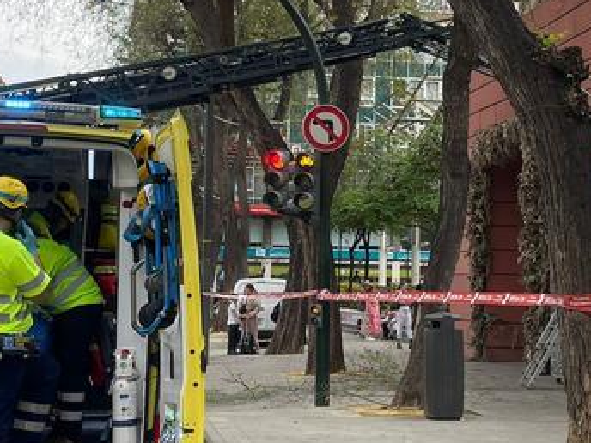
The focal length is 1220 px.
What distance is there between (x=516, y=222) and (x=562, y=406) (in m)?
8.71

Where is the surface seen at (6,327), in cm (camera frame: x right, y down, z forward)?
(-143, 52, 607)

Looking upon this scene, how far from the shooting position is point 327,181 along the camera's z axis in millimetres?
15128

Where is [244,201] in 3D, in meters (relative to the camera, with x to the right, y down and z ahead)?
(-1.52, -0.60, 36.79)

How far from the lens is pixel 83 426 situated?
23.7 ft

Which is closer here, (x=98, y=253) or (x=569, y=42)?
(x=98, y=253)

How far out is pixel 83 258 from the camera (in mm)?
7886

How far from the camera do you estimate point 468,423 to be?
12973mm

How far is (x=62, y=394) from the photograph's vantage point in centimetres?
708

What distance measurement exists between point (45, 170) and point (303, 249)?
1394cm

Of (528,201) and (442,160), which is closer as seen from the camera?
(442,160)

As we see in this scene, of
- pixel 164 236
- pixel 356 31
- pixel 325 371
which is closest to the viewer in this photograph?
pixel 164 236

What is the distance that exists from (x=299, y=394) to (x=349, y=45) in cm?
501

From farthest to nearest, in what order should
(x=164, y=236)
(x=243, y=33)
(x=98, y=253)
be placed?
(x=243, y=33) > (x=98, y=253) > (x=164, y=236)

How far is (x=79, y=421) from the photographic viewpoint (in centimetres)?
713

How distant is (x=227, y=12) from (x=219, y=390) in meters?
6.01

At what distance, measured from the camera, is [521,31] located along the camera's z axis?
868 centimetres

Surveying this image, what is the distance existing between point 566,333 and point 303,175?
6.59 metres

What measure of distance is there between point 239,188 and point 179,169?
101 ft

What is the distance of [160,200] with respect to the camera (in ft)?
21.3

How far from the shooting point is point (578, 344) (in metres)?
8.44

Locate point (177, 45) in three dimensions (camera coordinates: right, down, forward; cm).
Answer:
(-321, -481, 3316)
